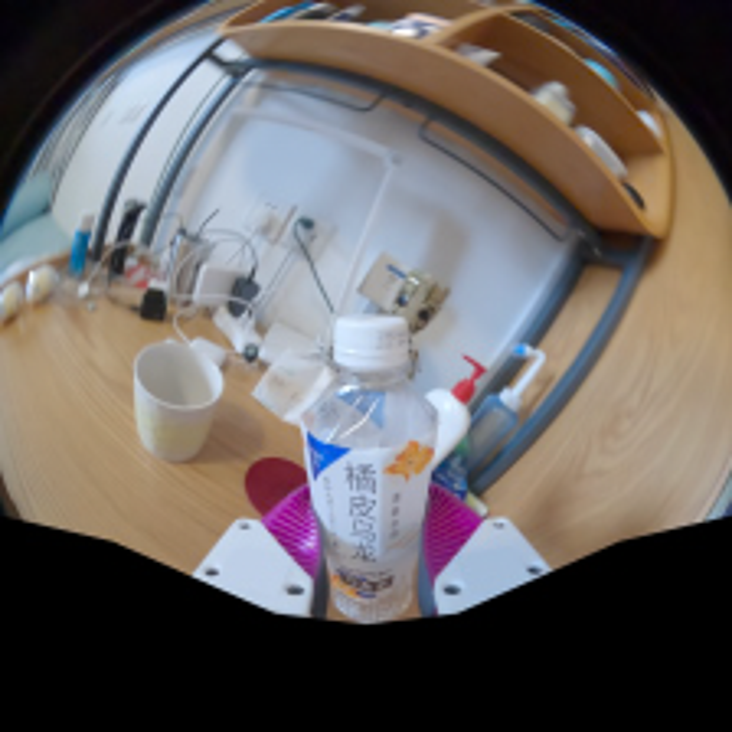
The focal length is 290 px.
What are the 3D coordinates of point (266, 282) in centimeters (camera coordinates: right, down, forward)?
(-20.1, -16.1, 52.4)

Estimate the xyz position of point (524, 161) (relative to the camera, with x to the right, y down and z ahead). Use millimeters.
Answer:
(243, -314, 301)

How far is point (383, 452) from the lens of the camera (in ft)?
0.28

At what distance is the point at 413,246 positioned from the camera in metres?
0.49

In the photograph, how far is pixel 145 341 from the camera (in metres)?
0.31

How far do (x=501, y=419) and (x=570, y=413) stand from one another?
136 mm

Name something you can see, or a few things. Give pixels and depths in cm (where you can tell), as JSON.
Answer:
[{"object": "small red-capped container", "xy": [462, 397], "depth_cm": 33.8}, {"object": "wooden table", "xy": [83, 442]}, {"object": "wooden shelf", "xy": [410, 66]}, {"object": "white wall panel", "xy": [361, 171], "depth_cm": 43.8}]

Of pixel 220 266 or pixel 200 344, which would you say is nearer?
pixel 200 344

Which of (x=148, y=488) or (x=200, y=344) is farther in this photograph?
(x=200, y=344)

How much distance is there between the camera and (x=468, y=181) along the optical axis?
1.414 ft

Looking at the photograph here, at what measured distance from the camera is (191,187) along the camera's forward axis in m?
0.45

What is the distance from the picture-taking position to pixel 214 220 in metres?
0.48

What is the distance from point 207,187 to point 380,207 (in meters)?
0.39

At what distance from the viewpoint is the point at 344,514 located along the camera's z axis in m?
0.10

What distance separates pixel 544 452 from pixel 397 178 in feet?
1.72

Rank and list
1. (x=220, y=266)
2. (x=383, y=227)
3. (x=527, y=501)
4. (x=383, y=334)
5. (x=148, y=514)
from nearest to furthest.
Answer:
(x=383, y=334) → (x=148, y=514) → (x=527, y=501) → (x=220, y=266) → (x=383, y=227)

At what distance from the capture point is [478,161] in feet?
1.31

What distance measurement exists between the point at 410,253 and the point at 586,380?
374 mm
